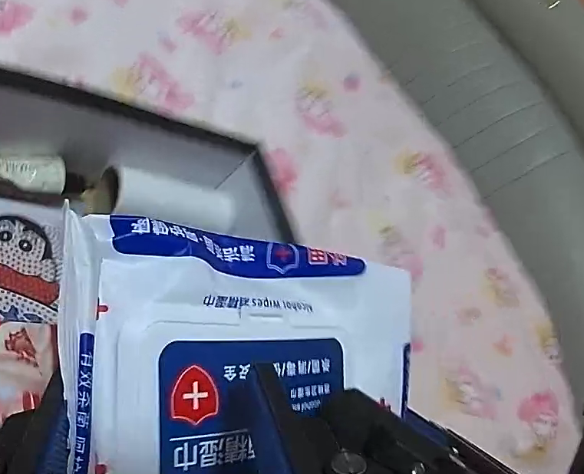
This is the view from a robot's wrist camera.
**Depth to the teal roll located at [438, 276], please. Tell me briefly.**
I can't tell, because I don't see any teal roll.

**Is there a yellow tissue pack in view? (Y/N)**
N

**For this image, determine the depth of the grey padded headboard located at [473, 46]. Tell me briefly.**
Looks like 83.4 cm.

